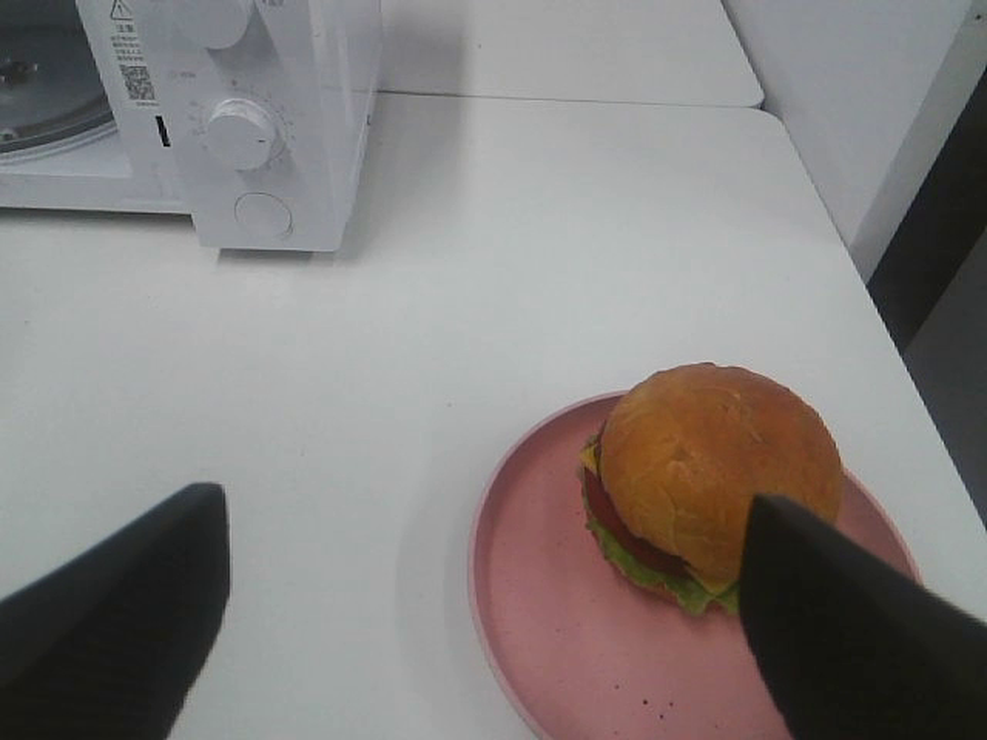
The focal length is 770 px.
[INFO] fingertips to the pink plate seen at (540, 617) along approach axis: 17.1 centimetres
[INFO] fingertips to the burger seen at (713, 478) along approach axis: 15.0 centimetres
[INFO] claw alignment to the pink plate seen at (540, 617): right by 2.4 centimetres and down by 16.0 centimetres
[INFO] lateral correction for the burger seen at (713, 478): right by 8.5 centimetres
